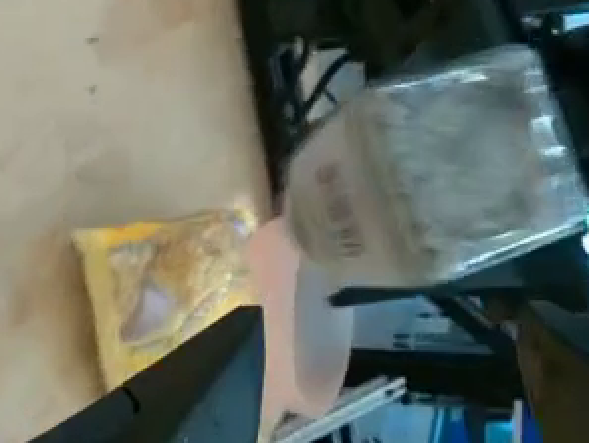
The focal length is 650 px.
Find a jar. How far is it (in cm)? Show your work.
Pixel: (451, 173)
Edges: (391, 77), (460, 276)
Span in the image = sqrt((460 - 391)^2 + (276 - 77)^2) = 211 px
Actual span ≈ 5.1 cm
Depth = focal length * actual span / span in the image = 650 * 5.1 / 211 = 15.7 cm
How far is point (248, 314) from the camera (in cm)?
10.1
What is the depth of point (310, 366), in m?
0.55
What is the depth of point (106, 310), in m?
0.33
